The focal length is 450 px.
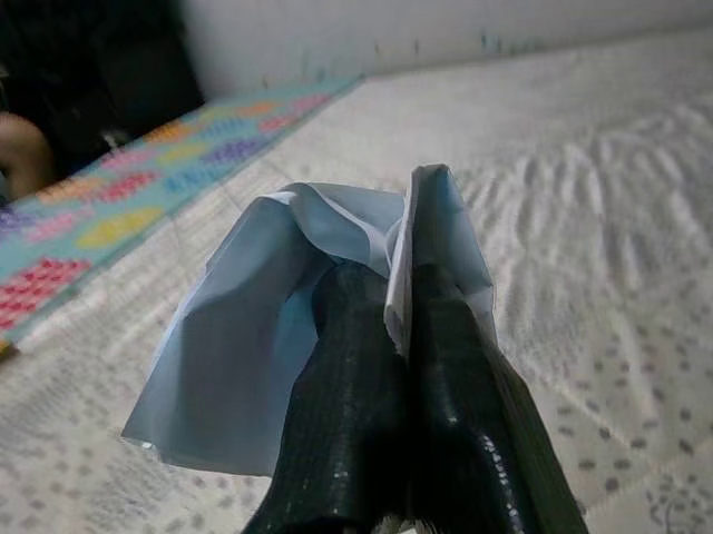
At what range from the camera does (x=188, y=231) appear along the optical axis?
651mm

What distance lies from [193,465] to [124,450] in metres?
0.288

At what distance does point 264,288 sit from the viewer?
0.102m

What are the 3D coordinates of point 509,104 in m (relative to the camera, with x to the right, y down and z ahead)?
(0.289, -0.306, 0.857)

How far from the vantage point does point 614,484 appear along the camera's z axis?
231 mm

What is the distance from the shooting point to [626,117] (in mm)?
675

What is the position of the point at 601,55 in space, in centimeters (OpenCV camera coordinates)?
(55.6, -48.0, 102.9)

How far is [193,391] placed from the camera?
0.284ft

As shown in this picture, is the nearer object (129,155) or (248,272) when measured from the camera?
(248,272)

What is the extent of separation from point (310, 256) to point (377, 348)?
0.048 meters

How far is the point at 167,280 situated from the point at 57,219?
0.457 metres

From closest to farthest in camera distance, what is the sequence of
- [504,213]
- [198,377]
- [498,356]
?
[498,356]
[198,377]
[504,213]

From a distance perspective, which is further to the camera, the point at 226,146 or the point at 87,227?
the point at 226,146

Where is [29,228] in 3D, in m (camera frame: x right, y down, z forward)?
(-0.600, -0.066, 0.824)

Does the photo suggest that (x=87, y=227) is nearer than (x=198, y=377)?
No

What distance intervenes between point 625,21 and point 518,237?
3.345 ft

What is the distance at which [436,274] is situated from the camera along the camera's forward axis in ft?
0.308

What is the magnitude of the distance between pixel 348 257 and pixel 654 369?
0.271 meters

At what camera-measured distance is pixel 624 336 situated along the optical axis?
1.027 feet

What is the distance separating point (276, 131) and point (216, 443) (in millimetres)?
1025

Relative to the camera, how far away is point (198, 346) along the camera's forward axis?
0.089m

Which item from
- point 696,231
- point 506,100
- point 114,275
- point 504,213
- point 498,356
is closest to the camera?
point 498,356

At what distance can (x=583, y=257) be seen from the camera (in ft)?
1.317
